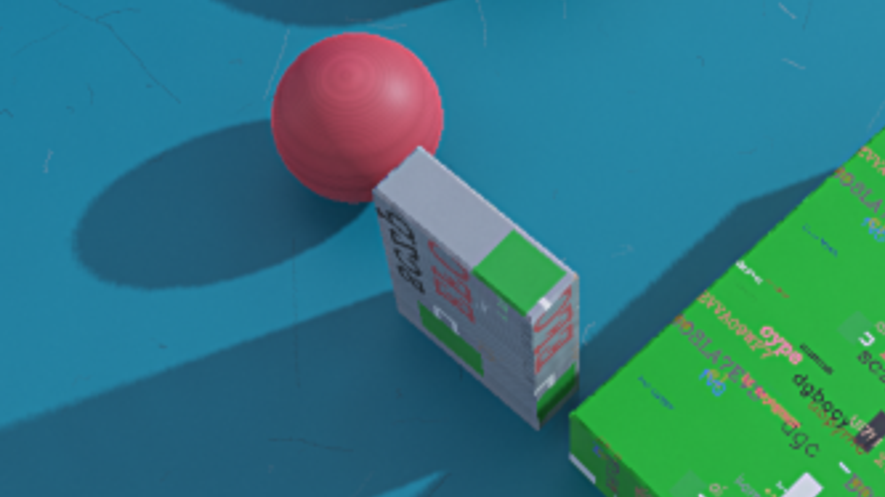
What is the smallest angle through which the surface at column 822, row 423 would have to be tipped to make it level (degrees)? 0°
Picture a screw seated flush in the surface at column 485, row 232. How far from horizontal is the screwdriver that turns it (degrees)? 90°
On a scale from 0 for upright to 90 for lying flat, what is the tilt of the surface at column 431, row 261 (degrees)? 0°
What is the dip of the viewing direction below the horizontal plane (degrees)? 65°
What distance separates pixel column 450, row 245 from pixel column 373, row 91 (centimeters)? 6.0cm
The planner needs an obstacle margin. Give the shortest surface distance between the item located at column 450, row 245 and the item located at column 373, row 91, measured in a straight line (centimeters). 1.6cm
